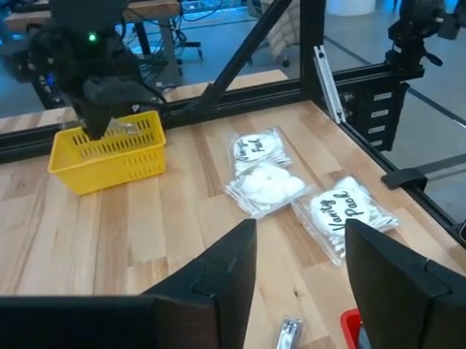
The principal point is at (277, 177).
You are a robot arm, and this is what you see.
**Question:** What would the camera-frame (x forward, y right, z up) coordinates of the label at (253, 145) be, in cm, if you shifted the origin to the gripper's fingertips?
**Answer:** (37.1, -4.5, 6.7)

